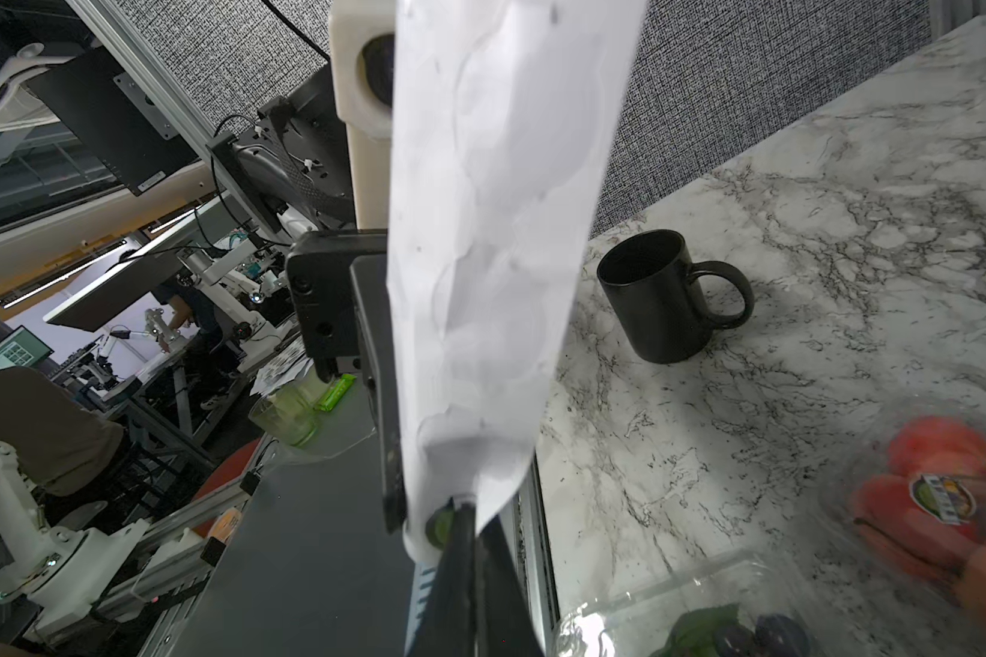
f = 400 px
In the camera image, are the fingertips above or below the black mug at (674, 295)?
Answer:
Below.
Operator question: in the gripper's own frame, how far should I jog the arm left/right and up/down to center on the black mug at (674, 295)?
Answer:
Right: 18.1cm, down: 7.1cm.
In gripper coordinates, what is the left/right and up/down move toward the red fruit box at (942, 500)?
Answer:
Right: 23.3cm, down: 8.5cm.
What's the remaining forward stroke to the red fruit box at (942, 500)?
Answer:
8.0cm.
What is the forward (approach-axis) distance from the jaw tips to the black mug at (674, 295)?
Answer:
27.9cm.
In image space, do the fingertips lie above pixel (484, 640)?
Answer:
Yes.
